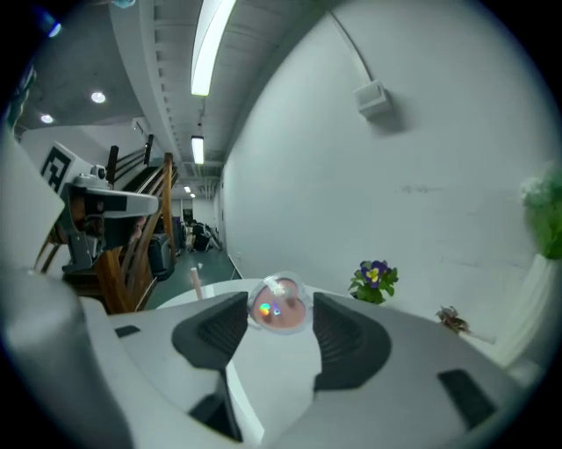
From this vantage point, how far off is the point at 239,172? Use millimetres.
1649 mm

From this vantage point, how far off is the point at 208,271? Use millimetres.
2196 mm

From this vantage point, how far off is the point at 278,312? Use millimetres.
105 mm

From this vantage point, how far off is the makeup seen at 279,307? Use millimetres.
107 mm

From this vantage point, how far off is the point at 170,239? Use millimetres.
2223 mm

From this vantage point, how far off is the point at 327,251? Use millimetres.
487 mm

